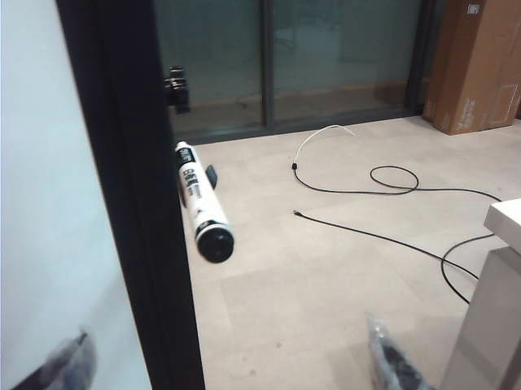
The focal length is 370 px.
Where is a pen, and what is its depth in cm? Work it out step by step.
Pixel: (199, 203)
Opposite edges: (184, 206), (216, 198)
Size in pixels = √((216 - 184)² + (206 - 198)²) = 33 px
Physical size ≈ 1.6 cm
Distance from the camera = focal length · physical size / size in pixels = 370 · 1.6 / 33 = 17.9 cm
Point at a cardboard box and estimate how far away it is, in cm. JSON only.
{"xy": [476, 65], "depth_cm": 213.6}
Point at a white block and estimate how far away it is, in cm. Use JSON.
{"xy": [492, 309], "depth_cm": 35.7}
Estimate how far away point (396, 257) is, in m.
1.384
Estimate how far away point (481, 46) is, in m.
2.079
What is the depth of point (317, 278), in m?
1.292
